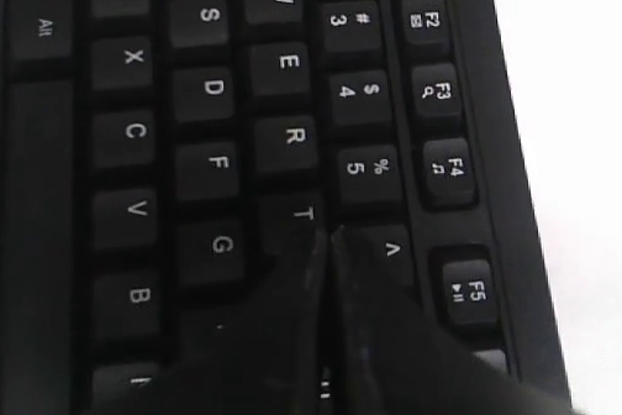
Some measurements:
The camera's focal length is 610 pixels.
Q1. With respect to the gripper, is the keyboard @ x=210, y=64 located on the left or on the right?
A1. It's left for the keyboard @ x=210, y=64.

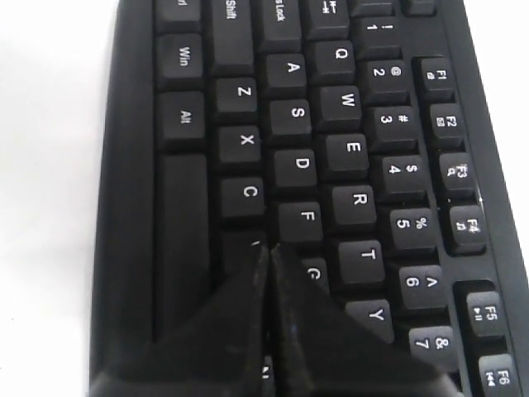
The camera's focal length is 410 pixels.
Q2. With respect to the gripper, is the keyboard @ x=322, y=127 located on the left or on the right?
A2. It's right for the keyboard @ x=322, y=127.

